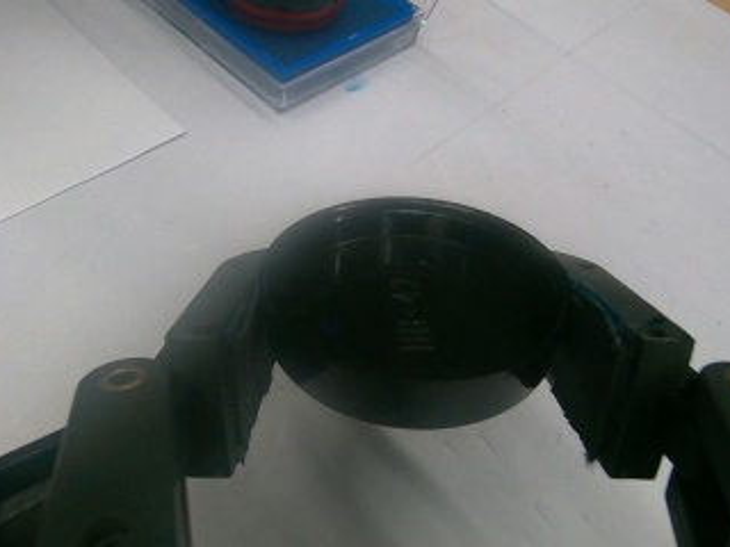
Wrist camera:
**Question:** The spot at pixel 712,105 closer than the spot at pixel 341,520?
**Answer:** no

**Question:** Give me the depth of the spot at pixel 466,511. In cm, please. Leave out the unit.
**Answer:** 13

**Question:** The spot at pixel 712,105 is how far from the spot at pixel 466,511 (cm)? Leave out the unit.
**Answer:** 25

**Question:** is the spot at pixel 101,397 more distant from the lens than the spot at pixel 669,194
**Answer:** no

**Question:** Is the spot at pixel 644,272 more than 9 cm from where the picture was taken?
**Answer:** yes

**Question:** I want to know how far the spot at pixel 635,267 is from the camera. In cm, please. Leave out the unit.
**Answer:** 19

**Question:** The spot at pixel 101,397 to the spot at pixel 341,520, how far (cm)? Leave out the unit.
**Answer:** 8

